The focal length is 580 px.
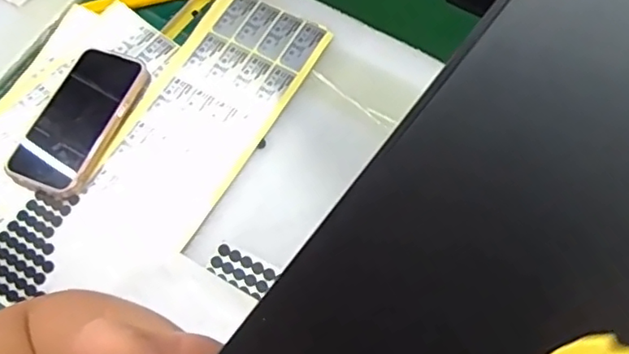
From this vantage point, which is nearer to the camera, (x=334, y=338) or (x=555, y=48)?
(x=555, y=48)

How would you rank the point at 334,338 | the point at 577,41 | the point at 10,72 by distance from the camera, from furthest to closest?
the point at 10,72 → the point at 334,338 → the point at 577,41

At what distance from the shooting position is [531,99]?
0.117 meters

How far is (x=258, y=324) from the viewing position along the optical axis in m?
0.131

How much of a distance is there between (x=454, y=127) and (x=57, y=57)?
0.549 metres

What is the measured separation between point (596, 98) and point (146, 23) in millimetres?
543

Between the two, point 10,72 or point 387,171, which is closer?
point 387,171

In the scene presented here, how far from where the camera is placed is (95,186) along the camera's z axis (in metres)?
0.524

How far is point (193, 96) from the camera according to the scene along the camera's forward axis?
1.804ft

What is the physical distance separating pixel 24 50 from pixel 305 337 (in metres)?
0.556

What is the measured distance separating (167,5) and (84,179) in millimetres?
207

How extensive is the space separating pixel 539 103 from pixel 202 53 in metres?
0.491

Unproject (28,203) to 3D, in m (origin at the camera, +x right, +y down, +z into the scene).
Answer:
(-0.255, 0.023, 0.515)

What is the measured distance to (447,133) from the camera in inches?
4.71

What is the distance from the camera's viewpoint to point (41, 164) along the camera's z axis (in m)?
0.519

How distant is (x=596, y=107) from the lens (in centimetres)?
11.5

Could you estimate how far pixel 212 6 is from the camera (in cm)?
59.3

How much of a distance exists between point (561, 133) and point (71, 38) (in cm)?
56.8

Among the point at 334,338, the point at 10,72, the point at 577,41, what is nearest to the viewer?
the point at 577,41

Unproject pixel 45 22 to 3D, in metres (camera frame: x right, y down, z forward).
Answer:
(-0.275, -0.157, 0.591)

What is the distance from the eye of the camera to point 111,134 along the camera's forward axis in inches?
20.94

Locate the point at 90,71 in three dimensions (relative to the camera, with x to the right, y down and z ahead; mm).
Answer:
(-218, -103, 564)

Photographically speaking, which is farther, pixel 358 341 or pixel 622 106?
pixel 358 341
